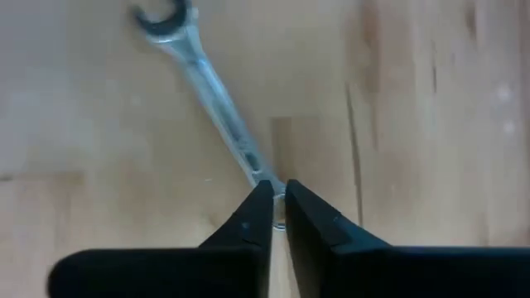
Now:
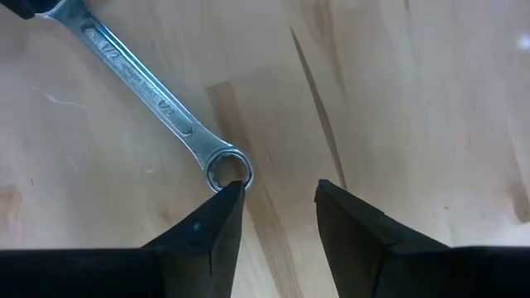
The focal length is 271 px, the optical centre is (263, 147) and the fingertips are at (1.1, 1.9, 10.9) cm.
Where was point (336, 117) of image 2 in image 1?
[366, 165]
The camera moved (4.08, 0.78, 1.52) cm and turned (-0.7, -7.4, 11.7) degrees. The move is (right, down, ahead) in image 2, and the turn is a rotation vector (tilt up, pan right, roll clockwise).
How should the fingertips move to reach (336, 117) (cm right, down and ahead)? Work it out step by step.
Same point in image 1: (366, 165)
Lens distortion: small
Corrected for the turn = (366, 165) rotated by (0.7, 7.4, -11.7) degrees = (409, 136)
Parallax in x = 409 - 336 = 73 px
Pixels from centre = 409 - 263 = 146 px
Depth = (focal length * move right - pixels from centre * move ahead) / parallax = (271 * 4.08 - 146 * 1.52) / 73 = (1105.68 - 221.92) / 73 = 883.76 / 73 = 12.1 cm
Right of the camera = (x - centre x) * depth / focal length = (336 - 263) * 12.1 / 271 = 3.3 cm
Down from the camera = (y - centre y) * depth / focal length = (117 - 147) * 12.1 / 271 = -1.3 cm
Offset = (right, down, depth) - fingertips = (3.3, -1.3, 12.1) - (1.1, 1.9, 10.9) = (2.2, -3.2, 1.2) cm
Between the fingers? no
